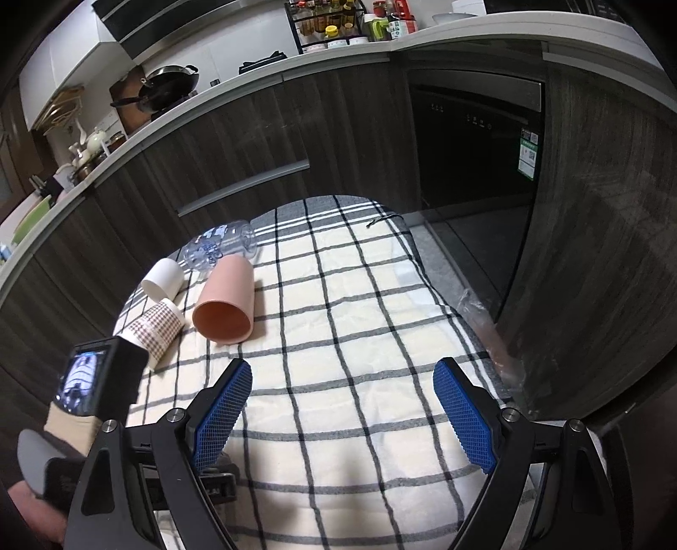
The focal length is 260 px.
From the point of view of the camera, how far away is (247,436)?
21.6 cm

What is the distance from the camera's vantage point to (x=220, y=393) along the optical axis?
0.084 m

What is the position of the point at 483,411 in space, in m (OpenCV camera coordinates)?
(0.049, 0.042, 0.073)

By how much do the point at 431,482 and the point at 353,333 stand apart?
17.1 cm

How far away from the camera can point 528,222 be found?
1.258 feet

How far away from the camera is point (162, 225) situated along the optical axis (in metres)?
0.932

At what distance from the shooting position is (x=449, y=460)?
0.541ft

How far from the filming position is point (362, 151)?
86.0 cm

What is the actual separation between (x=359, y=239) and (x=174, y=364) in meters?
0.327

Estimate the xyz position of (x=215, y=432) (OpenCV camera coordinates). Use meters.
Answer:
(-0.044, 0.050, 0.074)

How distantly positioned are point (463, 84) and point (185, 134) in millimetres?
888

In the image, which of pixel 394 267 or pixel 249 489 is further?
pixel 394 267

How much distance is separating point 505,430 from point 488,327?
0.710 meters

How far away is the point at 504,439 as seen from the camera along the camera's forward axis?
6.2cm

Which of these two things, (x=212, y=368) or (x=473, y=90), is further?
(x=473, y=90)

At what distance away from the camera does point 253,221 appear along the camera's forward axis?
1.663 feet

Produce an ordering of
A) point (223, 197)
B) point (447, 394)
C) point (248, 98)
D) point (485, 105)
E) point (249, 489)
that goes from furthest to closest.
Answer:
1. point (223, 197)
2. point (248, 98)
3. point (485, 105)
4. point (249, 489)
5. point (447, 394)

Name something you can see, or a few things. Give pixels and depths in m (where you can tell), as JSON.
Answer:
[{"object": "white cup", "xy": [163, 277], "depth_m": 0.363}, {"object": "houndstooth paper cup", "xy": [157, 330], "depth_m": 0.289}, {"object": "pink cup", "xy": [227, 305]}, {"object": "clear printed glass", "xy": [220, 248]}, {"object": "dishwasher", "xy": [474, 140], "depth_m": 0.457}]
